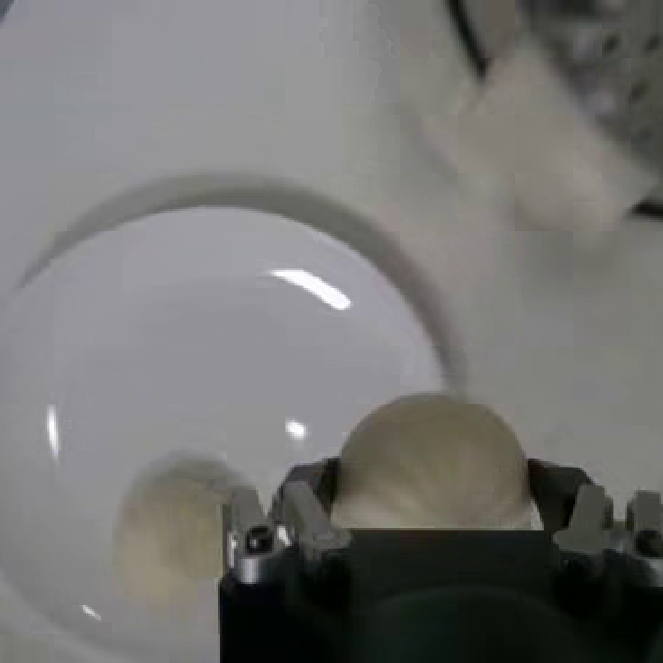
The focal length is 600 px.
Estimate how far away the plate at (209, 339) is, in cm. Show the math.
Physical size ≈ 30.3 cm
Edge pixels: (18, 591), (322, 232)
Size in pixels = √((322 − 18)² + (591 − 232)²) = 470 px
Distance from the camera = focal length × physical size / size in pixels = 600 × 30.3 / 470 = 38.7 cm
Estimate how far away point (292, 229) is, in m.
0.389
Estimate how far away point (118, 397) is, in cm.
39.3
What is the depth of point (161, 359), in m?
0.396
